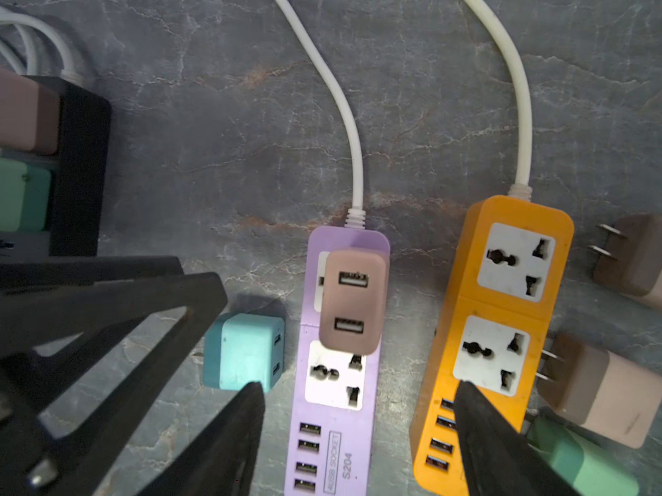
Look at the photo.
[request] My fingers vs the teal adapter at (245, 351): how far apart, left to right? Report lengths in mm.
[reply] left: 69
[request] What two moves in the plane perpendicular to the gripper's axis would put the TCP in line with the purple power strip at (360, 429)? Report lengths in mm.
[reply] right: 3 and down: 76
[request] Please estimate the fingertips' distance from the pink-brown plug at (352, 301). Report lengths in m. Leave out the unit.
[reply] 0.034
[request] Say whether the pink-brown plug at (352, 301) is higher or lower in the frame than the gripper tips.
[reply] higher
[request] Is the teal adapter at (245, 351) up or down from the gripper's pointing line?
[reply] down
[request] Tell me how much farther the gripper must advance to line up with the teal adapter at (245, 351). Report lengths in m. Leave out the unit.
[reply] 0.066
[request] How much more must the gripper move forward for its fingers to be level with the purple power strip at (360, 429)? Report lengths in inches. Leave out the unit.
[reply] 1.4
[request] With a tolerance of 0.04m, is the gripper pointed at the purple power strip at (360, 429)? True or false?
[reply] false
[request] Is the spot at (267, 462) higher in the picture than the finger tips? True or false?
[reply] false
